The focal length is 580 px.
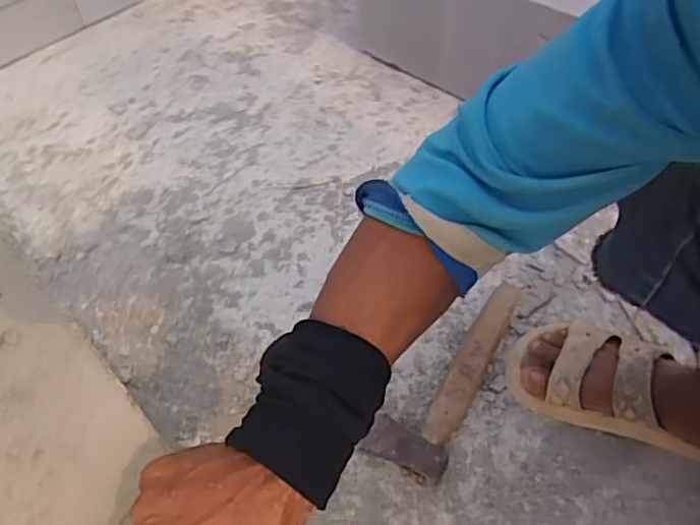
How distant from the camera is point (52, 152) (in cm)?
94.1

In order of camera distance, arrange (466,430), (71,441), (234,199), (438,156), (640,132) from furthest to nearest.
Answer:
(234,199), (466,430), (438,156), (71,441), (640,132)

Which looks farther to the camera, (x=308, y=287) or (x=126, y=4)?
(x=126, y=4)

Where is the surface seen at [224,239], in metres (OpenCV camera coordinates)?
(-0.171, -0.031, 0.792)

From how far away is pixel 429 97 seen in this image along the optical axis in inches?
39.10

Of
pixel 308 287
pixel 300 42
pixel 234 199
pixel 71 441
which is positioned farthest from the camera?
pixel 300 42

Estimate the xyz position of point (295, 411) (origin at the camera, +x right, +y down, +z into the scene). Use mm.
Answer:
(-31, 85, 332)

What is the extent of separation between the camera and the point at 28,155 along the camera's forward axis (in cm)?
93.8

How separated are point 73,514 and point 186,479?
0.095 m

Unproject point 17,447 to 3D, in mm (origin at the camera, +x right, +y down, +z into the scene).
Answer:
(-172, 96, 302)

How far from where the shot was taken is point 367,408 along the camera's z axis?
0.350m

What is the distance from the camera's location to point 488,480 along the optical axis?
581 millimetres

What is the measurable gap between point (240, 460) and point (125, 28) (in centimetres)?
107.6

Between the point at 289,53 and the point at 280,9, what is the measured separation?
0.172m

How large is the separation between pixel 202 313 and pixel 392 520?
32.5 centimetres

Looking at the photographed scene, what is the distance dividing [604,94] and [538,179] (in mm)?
56

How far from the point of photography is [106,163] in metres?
0.919

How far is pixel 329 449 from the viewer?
0.337 metres

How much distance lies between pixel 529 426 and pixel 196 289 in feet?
1.396

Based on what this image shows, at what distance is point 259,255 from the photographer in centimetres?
77.1

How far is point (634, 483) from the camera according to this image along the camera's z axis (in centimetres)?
57.6

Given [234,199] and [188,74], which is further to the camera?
[188,74]

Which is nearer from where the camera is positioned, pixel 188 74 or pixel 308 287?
pixel 308 287
